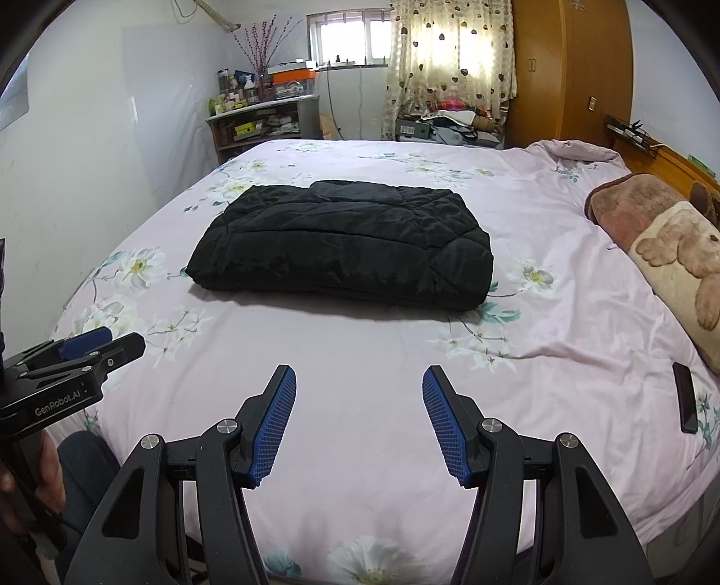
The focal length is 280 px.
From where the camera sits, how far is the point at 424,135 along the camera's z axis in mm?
1515

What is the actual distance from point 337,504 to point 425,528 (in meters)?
0.09

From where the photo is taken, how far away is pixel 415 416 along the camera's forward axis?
0.29 meters

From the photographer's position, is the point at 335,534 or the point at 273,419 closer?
the point at 273,419

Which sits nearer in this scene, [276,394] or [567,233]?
[276,394]

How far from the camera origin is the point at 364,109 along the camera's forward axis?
1.70m

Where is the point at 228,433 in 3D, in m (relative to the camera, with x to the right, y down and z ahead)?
(-0.039, 0.040, 0.071)

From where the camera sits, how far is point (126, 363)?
0.14 m

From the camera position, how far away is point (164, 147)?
3.688 ft

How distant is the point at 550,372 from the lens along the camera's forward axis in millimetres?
306

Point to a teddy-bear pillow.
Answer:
(680, 270)

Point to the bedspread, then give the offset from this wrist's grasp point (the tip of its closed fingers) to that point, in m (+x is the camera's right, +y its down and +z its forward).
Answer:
[360, 342], offset (0.003, 0.017, 0.235)

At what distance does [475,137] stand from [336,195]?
150.4 cm

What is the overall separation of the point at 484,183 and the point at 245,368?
816 mm

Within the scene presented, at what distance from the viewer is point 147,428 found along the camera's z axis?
0.823 ft

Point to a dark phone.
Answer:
(686, 398)

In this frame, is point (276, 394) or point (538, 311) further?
point (538, 311)

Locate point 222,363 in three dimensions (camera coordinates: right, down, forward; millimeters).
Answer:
(-182, 83, 337)

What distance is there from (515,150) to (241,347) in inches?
56.30

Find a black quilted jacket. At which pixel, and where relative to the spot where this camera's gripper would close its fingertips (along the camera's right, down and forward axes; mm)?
[342,245], offset (-21, -113, 243)

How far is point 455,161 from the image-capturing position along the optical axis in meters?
0.91

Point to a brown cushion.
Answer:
(630, 203)
